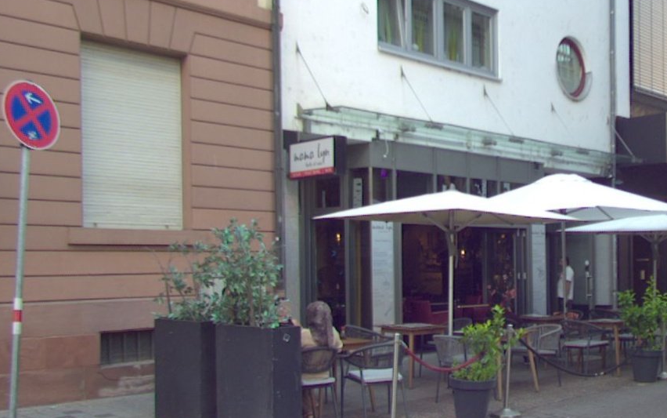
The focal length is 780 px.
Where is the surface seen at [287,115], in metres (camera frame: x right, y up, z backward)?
(-0.59, 1.26, -11.31)

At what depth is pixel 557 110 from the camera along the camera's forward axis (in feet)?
49.9

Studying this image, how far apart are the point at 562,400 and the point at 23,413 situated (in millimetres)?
5856

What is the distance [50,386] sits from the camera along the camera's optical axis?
907 cm

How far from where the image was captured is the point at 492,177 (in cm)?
1395

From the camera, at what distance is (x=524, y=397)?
8.93m

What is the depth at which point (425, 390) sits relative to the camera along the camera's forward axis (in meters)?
9.79

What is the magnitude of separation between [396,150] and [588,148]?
211 inches

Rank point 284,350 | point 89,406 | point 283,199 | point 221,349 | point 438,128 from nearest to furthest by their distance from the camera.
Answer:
point 284,350, point 221,349, point 89,406, point 283,199, point 438,128

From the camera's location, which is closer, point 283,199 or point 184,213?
point 184,213

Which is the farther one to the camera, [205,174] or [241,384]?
[205,174]

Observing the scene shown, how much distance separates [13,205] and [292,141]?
3.64m

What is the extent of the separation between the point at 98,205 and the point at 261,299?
364cm

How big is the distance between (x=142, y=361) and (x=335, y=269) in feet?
15.5

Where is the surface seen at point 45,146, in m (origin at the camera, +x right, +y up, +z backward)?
(-2.50, 0.52, -7.54)

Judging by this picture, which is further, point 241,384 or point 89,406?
point 89,406

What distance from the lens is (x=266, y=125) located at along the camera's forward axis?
11046mm

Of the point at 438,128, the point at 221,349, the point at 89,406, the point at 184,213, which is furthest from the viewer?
the point at 438,128

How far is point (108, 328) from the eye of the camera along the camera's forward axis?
947 centimetres

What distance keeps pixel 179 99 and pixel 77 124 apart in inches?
56.1

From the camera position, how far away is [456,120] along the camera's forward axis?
44.1ft

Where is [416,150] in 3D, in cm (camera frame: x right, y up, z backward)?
(138, 94, -1288)

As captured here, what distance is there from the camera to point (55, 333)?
9137mm
